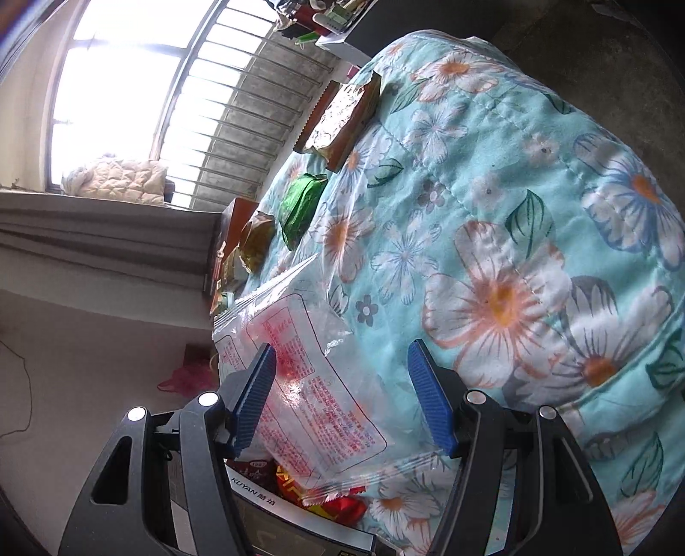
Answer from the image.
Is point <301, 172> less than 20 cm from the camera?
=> Nope.
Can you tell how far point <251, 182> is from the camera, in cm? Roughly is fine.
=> 227 cm.
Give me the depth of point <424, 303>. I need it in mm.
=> The camera is 124 mm from point <424, 303>.
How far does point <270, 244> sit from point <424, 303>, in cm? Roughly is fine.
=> I get 24 cm.
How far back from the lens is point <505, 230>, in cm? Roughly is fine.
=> Approximately 9 cm.
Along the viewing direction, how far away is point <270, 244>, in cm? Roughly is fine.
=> About 32 cm.
